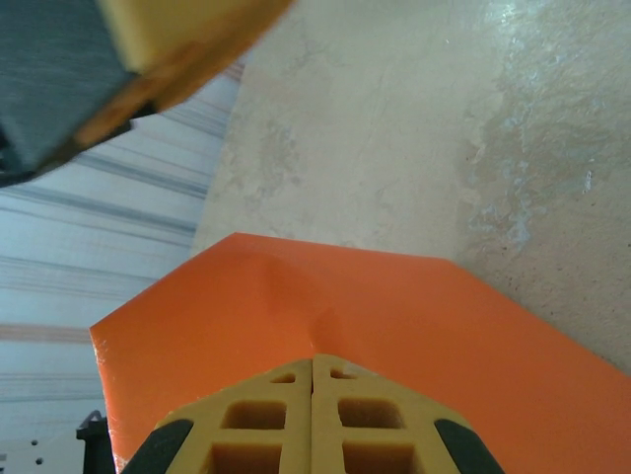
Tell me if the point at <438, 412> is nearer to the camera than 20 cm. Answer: Yes.
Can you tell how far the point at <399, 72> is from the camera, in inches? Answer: 13.4
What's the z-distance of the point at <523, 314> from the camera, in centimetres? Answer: 20.6
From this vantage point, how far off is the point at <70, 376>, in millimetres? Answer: 665
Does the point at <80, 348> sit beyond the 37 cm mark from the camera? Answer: Yes.
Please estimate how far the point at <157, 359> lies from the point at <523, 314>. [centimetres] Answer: 18.2
